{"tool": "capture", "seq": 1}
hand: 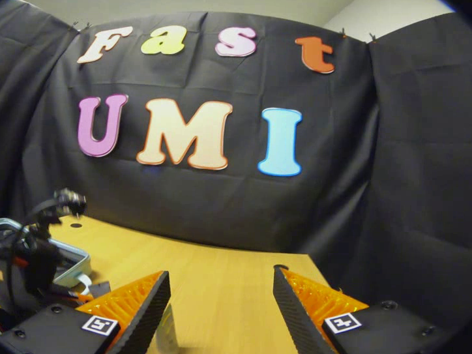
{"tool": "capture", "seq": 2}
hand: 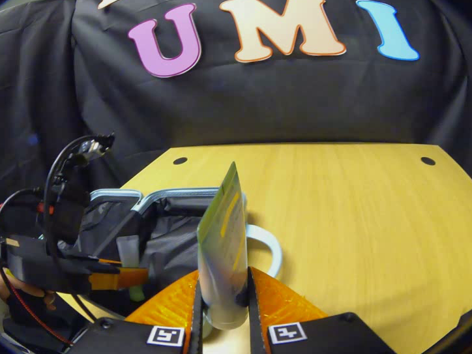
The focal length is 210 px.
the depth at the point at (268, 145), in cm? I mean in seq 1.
80.1cm from the camera.

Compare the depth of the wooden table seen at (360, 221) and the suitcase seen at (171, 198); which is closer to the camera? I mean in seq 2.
The closer one is the wooden table.

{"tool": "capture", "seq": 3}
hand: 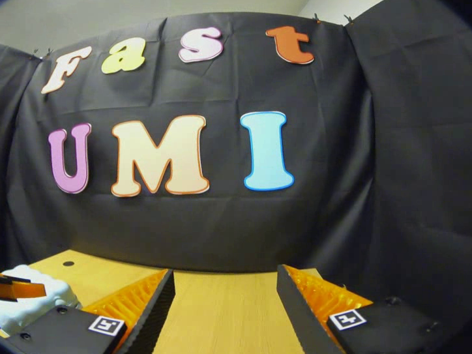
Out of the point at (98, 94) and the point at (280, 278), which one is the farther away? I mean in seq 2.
That would be the point at (98, 94).

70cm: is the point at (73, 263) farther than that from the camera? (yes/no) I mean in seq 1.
no

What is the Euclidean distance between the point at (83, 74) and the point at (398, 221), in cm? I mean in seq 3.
About 150.3cm apart.

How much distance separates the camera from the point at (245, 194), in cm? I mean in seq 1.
80.0cm from the camera.

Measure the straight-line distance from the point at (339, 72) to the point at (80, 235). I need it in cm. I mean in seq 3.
Estimated: 136.2cm.

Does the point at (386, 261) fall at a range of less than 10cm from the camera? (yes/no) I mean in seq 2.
no

